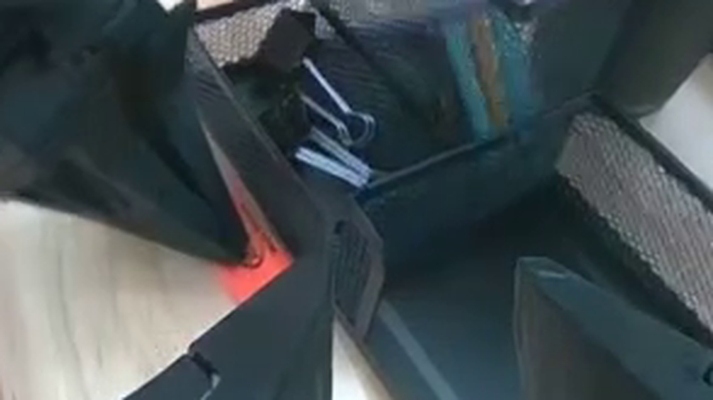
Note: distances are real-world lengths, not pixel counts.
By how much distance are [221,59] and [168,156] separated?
0.072m

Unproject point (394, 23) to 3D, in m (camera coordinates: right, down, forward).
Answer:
(0.013, -0.063, 0.278)

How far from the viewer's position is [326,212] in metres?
0.240

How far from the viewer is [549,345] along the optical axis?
0.301ft

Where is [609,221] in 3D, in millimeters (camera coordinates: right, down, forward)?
(88, 7, 276)

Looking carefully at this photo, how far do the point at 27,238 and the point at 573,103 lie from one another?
0.186 m

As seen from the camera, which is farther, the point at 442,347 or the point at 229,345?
the point at 442,347

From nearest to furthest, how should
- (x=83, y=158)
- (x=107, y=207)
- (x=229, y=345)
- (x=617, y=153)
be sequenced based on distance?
(x=229, y=345) < (x=83, y=158) < (x=107, y=207) < (x=617, y=153)

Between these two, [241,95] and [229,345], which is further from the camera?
[241,95]

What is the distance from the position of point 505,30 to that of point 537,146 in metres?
0.049

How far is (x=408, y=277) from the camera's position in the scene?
0.265 m

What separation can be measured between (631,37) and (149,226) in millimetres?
187

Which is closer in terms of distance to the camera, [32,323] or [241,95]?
[32,323]

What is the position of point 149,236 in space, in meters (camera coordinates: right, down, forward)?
(-0.063, 0.011, 0.239)

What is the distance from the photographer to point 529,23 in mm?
236

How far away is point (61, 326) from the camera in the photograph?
238 millimetres

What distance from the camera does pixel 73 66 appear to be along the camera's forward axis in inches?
7.89

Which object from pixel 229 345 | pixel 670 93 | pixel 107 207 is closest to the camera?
pixel 229 345

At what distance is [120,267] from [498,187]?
0.427 ft

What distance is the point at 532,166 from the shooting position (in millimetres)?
280

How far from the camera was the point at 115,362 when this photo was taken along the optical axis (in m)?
0.234

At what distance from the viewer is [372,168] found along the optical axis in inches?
11.14

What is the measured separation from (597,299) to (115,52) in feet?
0.534
